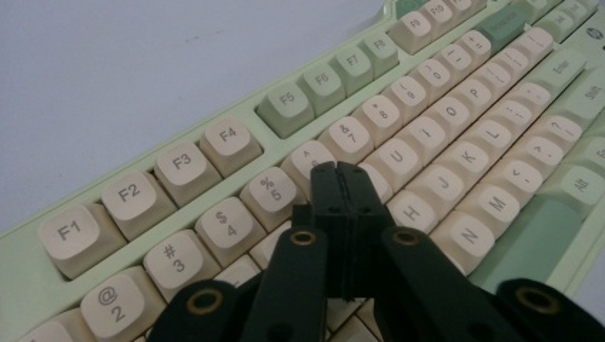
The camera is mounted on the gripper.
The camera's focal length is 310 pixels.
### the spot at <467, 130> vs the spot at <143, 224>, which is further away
The spot at <467, 130>, I'd say.

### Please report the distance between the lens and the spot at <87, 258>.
I'd say 9.4cm.

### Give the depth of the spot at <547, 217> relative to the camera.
The depth is 11.5cm.

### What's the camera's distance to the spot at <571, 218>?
Close to 11.6cm.

